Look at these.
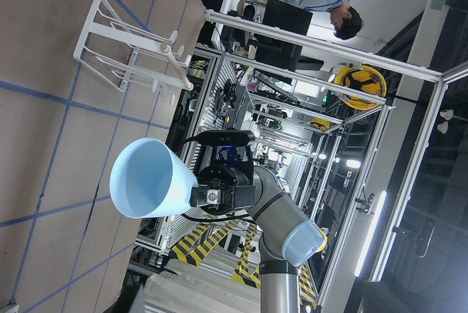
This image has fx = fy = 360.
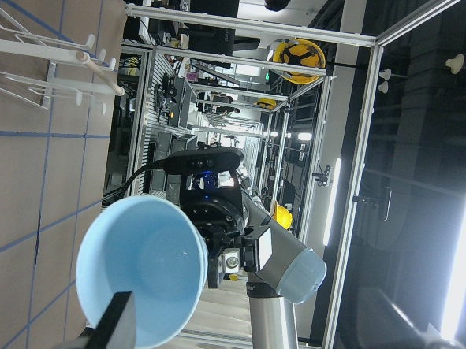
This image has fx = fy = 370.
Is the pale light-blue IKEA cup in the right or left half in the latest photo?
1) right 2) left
2)
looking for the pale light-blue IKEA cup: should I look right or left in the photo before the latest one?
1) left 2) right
1)
